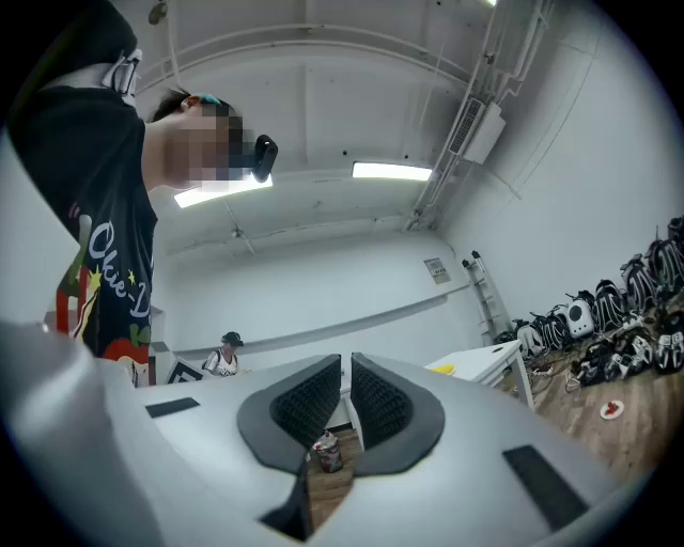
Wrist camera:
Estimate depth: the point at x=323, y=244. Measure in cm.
Approx. 299.5 cm
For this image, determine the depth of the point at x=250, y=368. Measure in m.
Approx. 1.957 m
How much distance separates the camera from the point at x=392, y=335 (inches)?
Approx. 94.6 in
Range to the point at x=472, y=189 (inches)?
Approx. 96.3 in
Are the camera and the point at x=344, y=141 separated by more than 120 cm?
Yes
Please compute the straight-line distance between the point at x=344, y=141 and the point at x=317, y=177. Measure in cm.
Approx. 64.7 cm
